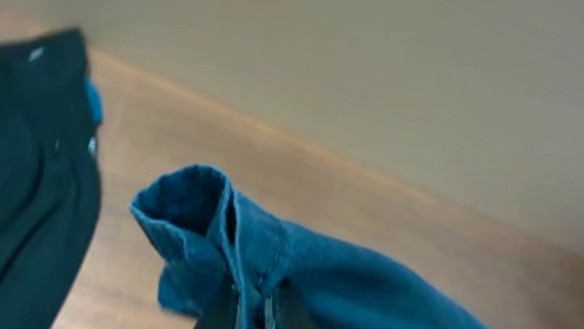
<question>Please determine whether pixel (414, 242) is closer to the camera than pixel (17, 224).</question>
<answer>No.</answer>
<question>Depth estimate for pixel (283, 185), please. Use millimeters. A rough figure will do. Write numbers in words.</question>
<answer>Six hundred fifty-two millimetres.</answer>
<question>From where the camera is, is pixel (528, 224) the more distant one compared to pixel (486, 94)?</question>
<answer>Yes.</answer>
<question>Okay, how far behind pixel (153, 306) does pixel (138, 22) sit? Use millimeters. A rough figure will do. Write numbers in words.</question>
<answer>One hundred fifteen millimetres.</answer>
